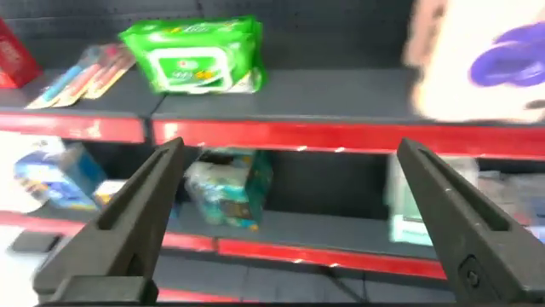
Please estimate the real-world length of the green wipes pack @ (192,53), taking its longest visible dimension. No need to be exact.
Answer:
Around 7in
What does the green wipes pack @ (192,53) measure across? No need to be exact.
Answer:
Around 4in
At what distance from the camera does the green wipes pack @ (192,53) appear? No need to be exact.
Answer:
Around 16in
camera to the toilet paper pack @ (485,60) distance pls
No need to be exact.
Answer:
Around 12in
